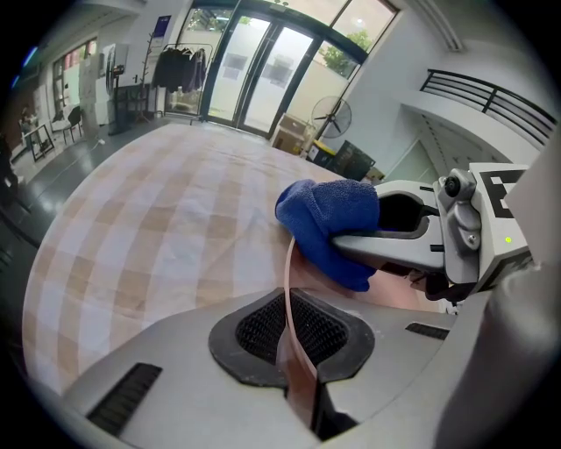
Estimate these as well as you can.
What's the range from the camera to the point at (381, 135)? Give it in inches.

94 inches

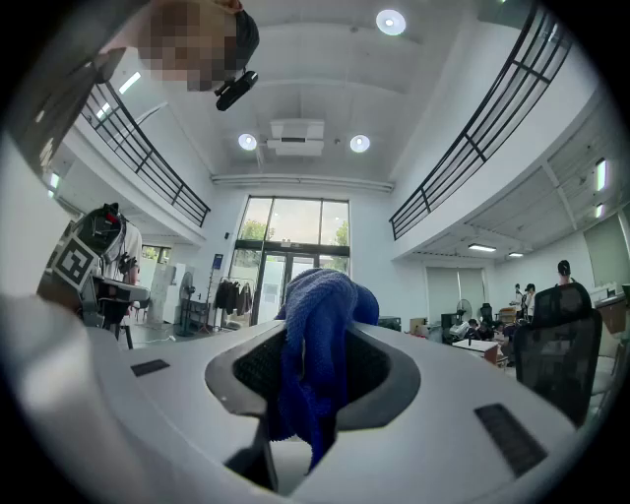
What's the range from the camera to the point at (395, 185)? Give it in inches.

169 inches

